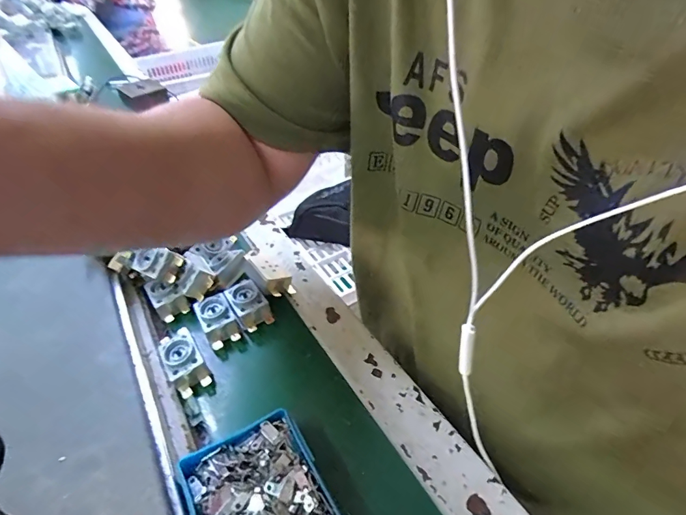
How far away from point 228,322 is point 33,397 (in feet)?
0.434

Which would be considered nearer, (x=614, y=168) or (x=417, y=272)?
(x=614, y=168)

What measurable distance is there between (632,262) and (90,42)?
5.798 feet

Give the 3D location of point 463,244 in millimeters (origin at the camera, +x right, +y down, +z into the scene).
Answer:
(75, -9, 262)

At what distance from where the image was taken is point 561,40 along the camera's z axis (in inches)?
6.57

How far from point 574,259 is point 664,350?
0.165 ft

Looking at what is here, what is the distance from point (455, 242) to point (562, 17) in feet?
0.430

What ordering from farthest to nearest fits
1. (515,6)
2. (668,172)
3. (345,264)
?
(345,264), (515,6), (668,172)

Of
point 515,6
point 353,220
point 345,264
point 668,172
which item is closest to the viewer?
point 668,172

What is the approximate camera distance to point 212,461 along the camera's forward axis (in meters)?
0.238

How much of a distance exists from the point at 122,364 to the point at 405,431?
7.79 inches

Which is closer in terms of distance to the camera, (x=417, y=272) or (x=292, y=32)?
(x=292, y=32)

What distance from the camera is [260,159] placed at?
0.944ft

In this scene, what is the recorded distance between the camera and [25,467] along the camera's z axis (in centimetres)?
22.5

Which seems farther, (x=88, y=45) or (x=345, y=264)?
(x=88, y=45)

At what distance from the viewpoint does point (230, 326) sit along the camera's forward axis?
0.325 metres

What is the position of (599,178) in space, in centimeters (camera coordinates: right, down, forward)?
(10.8, -3.4, 18.0)

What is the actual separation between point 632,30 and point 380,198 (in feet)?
0.578

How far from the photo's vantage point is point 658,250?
0.162 meters

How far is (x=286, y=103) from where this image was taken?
0.855ft

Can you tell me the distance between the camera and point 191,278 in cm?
34.0

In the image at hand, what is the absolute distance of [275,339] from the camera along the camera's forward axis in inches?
13.02

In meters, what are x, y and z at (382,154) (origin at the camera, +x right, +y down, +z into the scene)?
(0.026, -0.070, 0.280)
